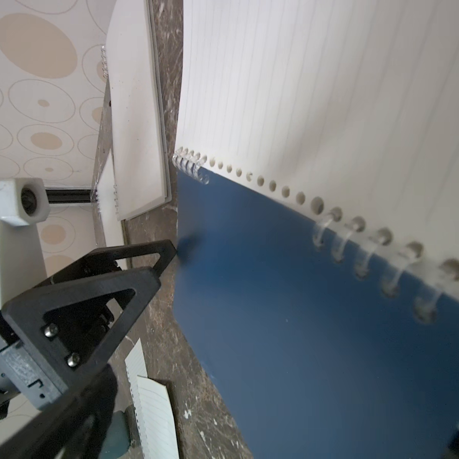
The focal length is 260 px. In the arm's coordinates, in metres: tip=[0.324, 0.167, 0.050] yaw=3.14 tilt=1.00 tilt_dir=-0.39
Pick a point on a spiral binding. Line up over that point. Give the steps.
Spiral binding: at (189, 163)
Spot straight below the gripper: (311, 340)
Error right in the image ≈ -0.119 m
Error up in the image ≈ 0.082 m
Image right, in the arm's axes = (cos(yaw), sin(yaw)) = (cos(3.14), sin(3.14)) = (-1.000, 0.002)
Image up, in the arm's axes = (-sin(yaw), cos(yaw)) = (-0.002, -1.000)
Move = error right × image right + error up × image up = -0.119 × (-1.000, 0.002) + 0.082 × (-0.002, -1.000) = (0.119, -0.082) m
Goal = tip + move = (0.324, 0.167) + (0.119, -0.082) = (0.443, 0.085) m
Distance to move = √(0.119² + (-0.082)²) = 0.145 m
Lined up before moving (within 0.02 m)? 0.145 ≥ 0.02, so no
